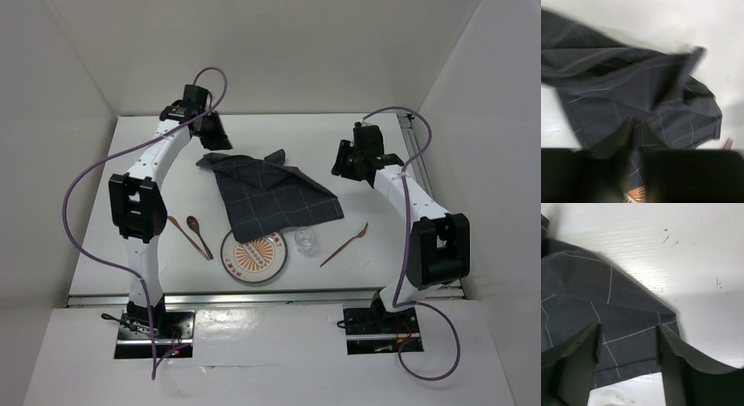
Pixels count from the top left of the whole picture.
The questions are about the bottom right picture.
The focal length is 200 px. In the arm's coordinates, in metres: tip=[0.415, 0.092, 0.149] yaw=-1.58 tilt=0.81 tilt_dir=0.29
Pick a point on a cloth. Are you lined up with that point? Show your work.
Cloth: pixel (544, 298)
Spot straight below the gripper: (659, 307)
Error right in the image: about -0.183 m
Error up in the image: about 0.006 m
Image right, in the arm's axes = (cos(yaw), sin(yaw)) = (cos(-1.58), sin(-1.58)) = (-0.009, -1.000)
Image up, in the arm's axes = (-sin(yaw), cos(yaw)) = (1.000, -0.009)
Move = error right * image right + error up * image up = -0.183 * (-0.009, -1.000) + 0.006 * (1.000, -0.009) = (0.008, 0.183) m
New position = tip + move = (0.415, 0.092) + (0.008, 0.183) = (0.423, 0.275) m
Distance to move = sqrt(0.008^2 + 0.183^2) = 0.183 m
Lined up (within 0.02 m)? 0.183 >= 0.02, so no
